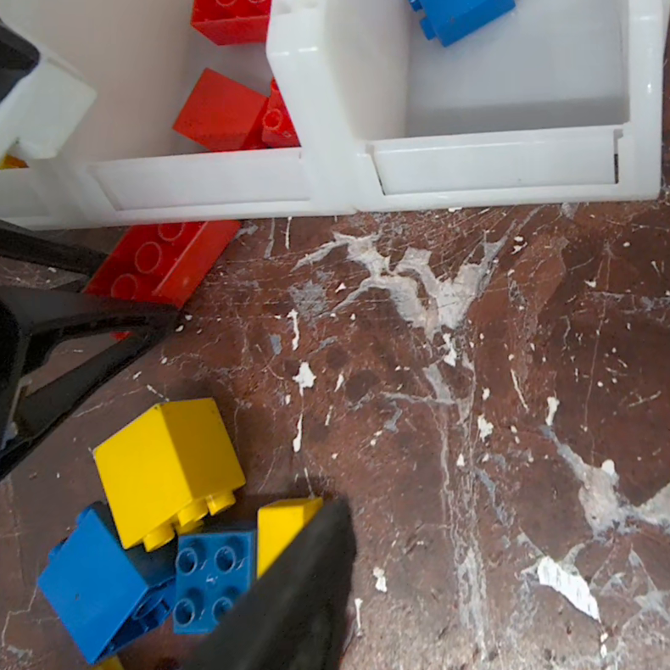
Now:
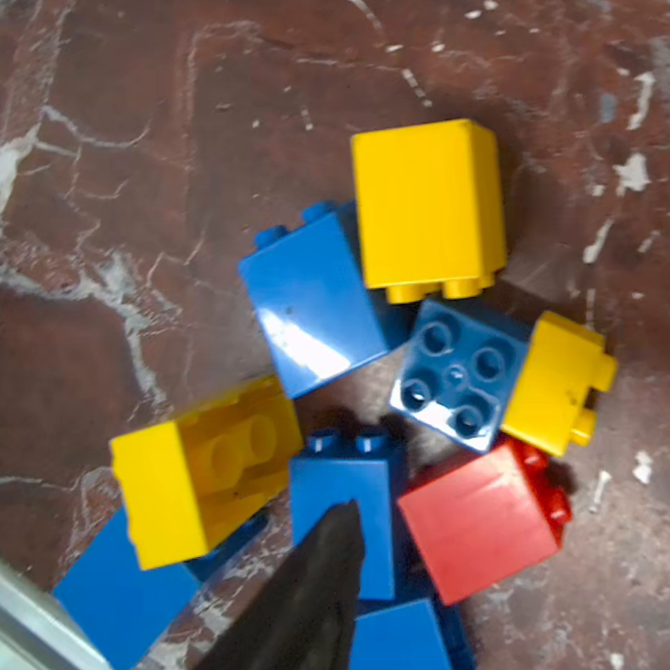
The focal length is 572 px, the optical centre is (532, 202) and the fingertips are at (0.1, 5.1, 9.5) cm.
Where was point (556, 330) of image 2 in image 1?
[270, 510]
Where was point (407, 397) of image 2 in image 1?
[180, 616]
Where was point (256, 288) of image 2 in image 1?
[51, 594]
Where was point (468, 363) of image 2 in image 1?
[213, 567]
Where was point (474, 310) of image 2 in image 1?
[212, 526]
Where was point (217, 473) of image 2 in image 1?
out of view
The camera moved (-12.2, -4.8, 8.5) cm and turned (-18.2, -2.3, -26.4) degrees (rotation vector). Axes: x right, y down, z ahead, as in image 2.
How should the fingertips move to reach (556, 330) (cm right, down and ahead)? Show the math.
In image 1: (270, 510)
Lens distortion: small
Corrected for the turn = (270, 510) rotated by (18.2, 2.3, 26.4) degrees = (255, 182)
Parallax in x = 255 - 556 = -301 px
Pixels from centre = 255 - 532 = -277 px
Depth = (focal length × move right - pixels from centre × move ahead) / parallax = (572 × (-12.2) - (-277) × 8.5) / (-301) = (-6978.4 - (-2354.5)) / (-301) = -4623.9 / (-301) = 15.4 cm
Right of the camera ≈ 0.7 cm
Down from the camera ≈ 3.2 cm
From the fingertips = (right, down, depth) - fingertips = (0.7, 3.2, 15.4) - (0.1, 5.1, 9.5) = (0.6, -1.9, 5.9) cm
Between the fingers? no
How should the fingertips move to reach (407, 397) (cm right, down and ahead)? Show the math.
In image 1: (180, 616)
Lens distortion: small
Corrected for the turn = (180, 616) rotated by (18.2, 2.3, 26.4) degrees = (158, 226)
Parallax in x = 158 - 407 = -249 px
Pixels from centre = 158 - 532 = -374 px
Depth = (focal length × move right - pixels from centre × move ahead) / parallax = (572 × (-12.2) - (-374) × 8.5) / (-249) = (-6978.4 - (-3179)) / (-249) = -3799.4 / (-249) = 15.3 cm
Right of the camera ≈ -3.3 cm
Down from the camera ≈ 4.9 cm
From the fingertips = (right, down, depth) - fingertips = (-3.3, 4.9, 15.3) - (0.1, 5.1, 9.5) = (-3.4, -0.2, 5.8) cm
Between the fingers? no
